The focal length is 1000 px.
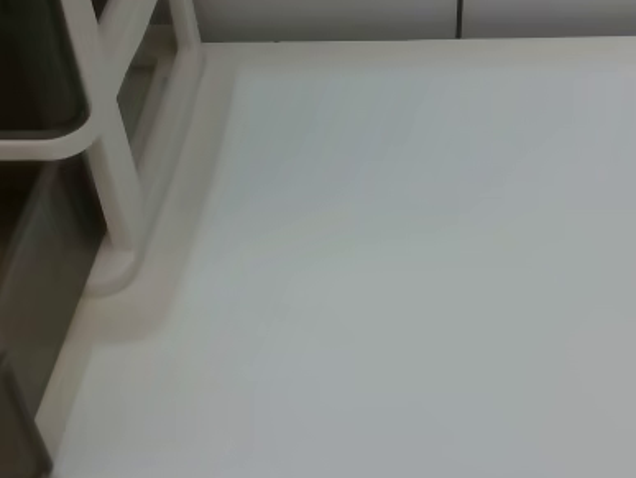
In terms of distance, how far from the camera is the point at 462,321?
0.479 metres

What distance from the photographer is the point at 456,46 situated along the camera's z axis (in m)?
0.633

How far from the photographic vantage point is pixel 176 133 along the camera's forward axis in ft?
1.873

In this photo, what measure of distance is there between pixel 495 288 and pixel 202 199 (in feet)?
0.532

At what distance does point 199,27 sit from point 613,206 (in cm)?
29.8

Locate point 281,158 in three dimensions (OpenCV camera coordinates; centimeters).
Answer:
(-2.0, -4.5, 55.9)

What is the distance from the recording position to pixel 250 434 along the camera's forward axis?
439 mm

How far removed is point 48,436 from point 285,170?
0.192 m

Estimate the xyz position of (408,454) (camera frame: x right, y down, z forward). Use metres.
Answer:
(0.039, 0.093, 0.431)

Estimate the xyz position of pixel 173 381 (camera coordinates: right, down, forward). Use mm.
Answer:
(-66, 65, 458)

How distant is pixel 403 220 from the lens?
0.524 meters

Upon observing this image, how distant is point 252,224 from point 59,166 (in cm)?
11.2

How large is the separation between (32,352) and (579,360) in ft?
0.808

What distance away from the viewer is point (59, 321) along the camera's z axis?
47.0 centimetres

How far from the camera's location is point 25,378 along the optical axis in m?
0.432

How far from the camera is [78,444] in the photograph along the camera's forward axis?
43.7cm

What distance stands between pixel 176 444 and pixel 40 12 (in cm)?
18.7

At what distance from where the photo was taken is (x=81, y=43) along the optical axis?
0.412 metres
